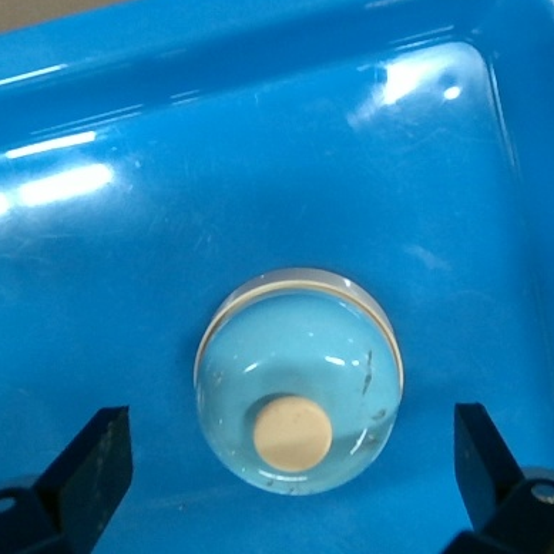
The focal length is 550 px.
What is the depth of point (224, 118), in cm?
16.9
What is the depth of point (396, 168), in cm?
17.1
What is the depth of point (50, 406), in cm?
18.2
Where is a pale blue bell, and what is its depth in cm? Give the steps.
Pixel: (298, 380)
Edge pixels: (285, 269), (313, 492)
Size in the image = sqrt((313 - 285)**2 + (492 - 269)**2) = 225 px
Physical size ~ 6.4 cm
Distance from the camera = focal length * physical size / size in the image = 550 * 6.4 / 225 = 15.6 cm
